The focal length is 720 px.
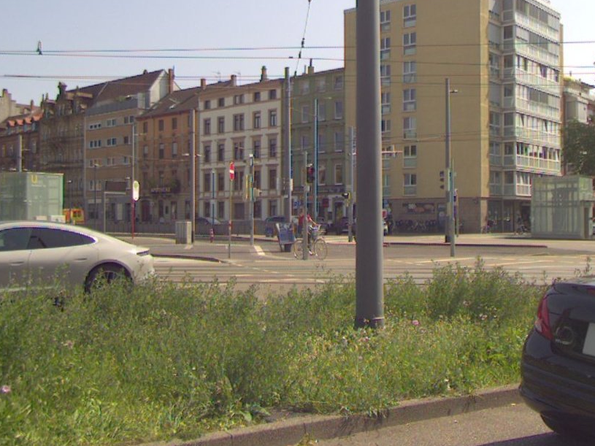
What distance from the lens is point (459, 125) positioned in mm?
67976

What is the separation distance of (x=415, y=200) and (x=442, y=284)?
63.1m

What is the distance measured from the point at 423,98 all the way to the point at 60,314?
67161mm

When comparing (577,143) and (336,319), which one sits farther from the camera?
(577,143)

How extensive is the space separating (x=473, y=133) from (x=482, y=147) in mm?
1845

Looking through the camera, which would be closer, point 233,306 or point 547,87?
point 233,306

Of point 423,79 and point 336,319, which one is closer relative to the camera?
point 336,319

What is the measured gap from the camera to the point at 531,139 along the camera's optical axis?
2877 inches

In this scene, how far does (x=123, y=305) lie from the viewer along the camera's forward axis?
7016 mm

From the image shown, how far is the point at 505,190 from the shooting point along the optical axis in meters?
70.0

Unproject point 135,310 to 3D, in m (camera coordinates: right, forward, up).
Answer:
(-1.65, 7.28, -0.86)

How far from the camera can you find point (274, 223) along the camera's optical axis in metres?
31.1

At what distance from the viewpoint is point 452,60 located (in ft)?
224

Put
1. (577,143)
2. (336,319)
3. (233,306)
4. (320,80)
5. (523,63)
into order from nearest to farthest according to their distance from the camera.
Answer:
(233,306) → (336,319) → (577,143) → (523,63) → (320,80)

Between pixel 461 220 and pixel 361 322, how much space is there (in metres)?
62.6

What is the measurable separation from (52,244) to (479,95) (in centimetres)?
6133

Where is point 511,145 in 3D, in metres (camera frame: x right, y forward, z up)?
(20.57, 69.76, 7.15)

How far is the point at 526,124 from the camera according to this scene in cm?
7243

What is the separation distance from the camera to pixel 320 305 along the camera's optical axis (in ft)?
24.5

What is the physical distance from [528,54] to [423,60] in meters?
11.0

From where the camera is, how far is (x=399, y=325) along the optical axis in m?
7.89

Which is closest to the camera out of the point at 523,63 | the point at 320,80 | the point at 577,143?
the point at 577,143

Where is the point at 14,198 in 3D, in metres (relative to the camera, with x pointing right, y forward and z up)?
(-18.72, 46.93, 1.51)
